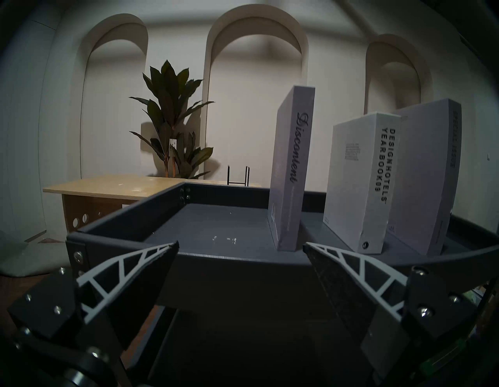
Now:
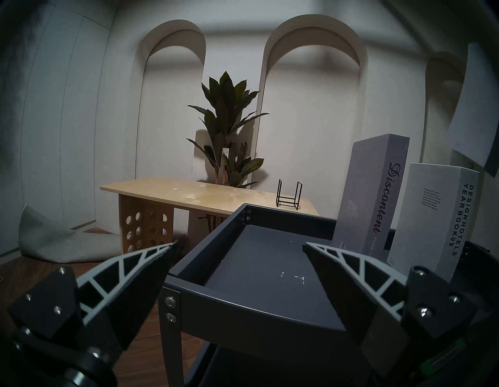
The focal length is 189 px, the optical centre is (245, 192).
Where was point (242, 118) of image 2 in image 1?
[188, 107]
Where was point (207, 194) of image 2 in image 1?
[156, 186]
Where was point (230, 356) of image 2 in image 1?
[181, 336]
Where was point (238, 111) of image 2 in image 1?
[183, 100]
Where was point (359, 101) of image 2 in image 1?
hidden
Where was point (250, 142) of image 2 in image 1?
[198, 132]
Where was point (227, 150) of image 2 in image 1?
[174, 141]
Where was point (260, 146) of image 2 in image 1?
[209, 136]
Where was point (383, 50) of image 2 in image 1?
[324, 36]
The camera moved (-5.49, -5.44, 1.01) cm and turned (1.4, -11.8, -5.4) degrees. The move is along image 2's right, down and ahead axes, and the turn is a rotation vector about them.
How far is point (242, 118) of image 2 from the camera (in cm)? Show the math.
In image 1: (188, 107)
Lens distortion: small
Without the rotation = (188, 107) rotated by (-1.4, 11.8, 5.4) degrees = (236, 112)
Shift in x = 236 - 242 = -6 px, too small to triangulate
Depth ≈ 147.1 cm
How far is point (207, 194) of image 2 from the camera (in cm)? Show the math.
In image 1: (156, 186)
Lens distortion: small
Without the rotation = (156, 186) rotated by (-1.4, 11.8, 5.4) degrees = (201, 185)
Shift in y = 185 - 194 = -9 px, too small to triangulate
Depth ≈ 111.0 cm
